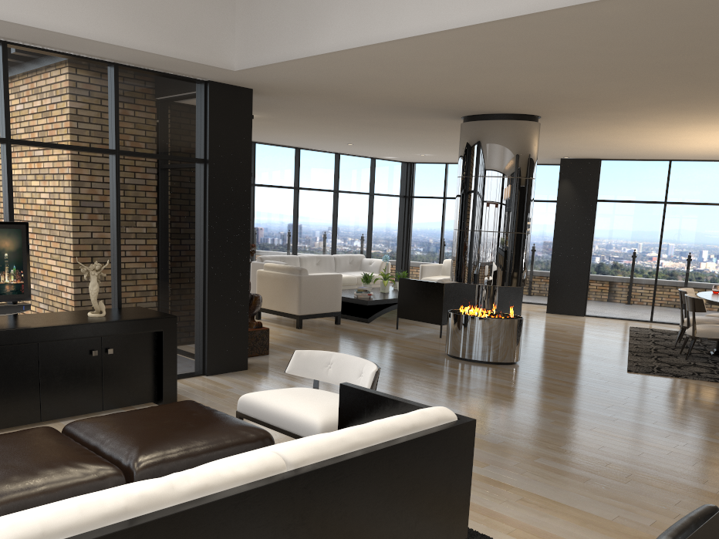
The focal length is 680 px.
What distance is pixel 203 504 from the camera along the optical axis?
6.33 ft

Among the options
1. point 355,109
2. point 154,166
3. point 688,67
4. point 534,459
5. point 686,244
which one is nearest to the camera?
point 534,459

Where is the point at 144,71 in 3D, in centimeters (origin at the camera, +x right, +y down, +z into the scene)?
(-181, -166, 591)

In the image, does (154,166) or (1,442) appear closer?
(1,442)

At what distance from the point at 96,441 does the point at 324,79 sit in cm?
382

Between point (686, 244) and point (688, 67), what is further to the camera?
point (686, 244)

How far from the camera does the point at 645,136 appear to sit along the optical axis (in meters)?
8.77

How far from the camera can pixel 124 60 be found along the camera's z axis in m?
5.61

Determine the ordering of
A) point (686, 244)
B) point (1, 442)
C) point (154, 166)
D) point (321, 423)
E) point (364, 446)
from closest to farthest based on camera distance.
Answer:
point (364, 446)
point (1, 442)
point (321, 423)
point (154, 166)
point (686, 244)

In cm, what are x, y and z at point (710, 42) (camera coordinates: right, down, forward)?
(214, -138, 432)

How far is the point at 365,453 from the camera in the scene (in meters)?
2.43

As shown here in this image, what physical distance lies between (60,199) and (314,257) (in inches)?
279

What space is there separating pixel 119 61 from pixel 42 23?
1.03 m

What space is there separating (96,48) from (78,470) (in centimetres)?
351

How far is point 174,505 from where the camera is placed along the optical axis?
6.28 feet

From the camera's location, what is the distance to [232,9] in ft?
18.9

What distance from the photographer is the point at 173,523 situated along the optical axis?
6.10 feet

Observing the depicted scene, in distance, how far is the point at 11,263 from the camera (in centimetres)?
481

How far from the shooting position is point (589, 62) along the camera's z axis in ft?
16.3

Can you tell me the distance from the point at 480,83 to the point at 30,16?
3.43 meters

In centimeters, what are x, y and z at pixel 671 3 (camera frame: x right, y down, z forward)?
(159, -135, 364)

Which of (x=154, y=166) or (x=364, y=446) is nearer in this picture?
(x=364, y=446)

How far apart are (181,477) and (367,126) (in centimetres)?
751
